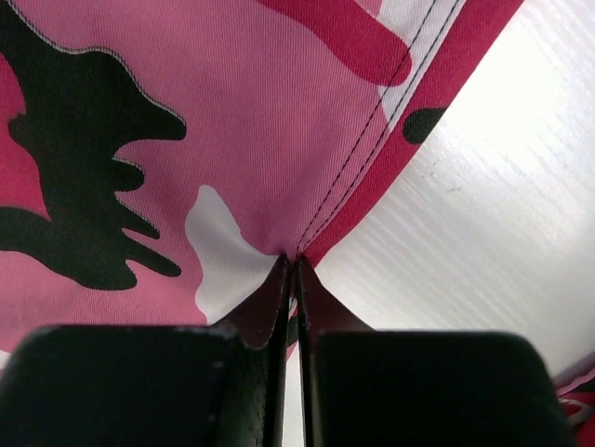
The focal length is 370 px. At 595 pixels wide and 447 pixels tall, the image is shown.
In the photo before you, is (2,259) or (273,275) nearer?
(273,275)

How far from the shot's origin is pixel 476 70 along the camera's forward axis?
0.390ft

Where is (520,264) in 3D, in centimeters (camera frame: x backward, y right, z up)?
(-14.7, 9.0, -1.7)

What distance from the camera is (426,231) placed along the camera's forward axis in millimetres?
143

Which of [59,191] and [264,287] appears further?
[59,191]

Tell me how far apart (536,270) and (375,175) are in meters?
0.08

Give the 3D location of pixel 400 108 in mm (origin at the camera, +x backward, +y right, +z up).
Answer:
(-123, 34, 39)

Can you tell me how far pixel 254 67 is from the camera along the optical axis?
119 mm

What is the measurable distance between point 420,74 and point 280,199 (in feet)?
0.21

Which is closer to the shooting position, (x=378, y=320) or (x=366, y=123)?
(x=366, y=123)

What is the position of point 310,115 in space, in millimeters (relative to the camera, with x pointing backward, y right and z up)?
(-125, 4, 37)

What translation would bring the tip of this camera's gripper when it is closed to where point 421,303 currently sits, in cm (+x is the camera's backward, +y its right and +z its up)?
(-0.8, 5.6, -1.7)

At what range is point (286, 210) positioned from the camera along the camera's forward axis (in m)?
0.14

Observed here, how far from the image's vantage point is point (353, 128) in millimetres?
126

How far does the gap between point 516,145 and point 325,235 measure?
0.08 meters

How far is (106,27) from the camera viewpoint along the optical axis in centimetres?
11.4

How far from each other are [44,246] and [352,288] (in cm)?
12.7

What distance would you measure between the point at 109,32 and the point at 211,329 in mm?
119

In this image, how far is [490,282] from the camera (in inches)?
5.95

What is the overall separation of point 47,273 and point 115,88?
3.34 inches

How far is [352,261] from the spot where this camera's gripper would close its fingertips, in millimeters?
25

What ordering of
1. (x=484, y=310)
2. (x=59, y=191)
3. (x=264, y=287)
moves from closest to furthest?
(x=264, y=287) < (x=59, y=191) < (x=484, y=310)

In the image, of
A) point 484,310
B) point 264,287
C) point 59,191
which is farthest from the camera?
point 484,310

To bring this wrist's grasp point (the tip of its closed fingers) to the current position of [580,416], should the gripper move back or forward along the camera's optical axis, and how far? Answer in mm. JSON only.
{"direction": "forward", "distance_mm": 22}

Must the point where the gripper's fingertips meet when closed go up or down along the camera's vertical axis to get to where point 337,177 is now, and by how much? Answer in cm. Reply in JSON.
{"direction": "up", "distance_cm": 3.5}

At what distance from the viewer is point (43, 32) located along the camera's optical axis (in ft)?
0.38

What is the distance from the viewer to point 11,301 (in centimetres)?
15.6
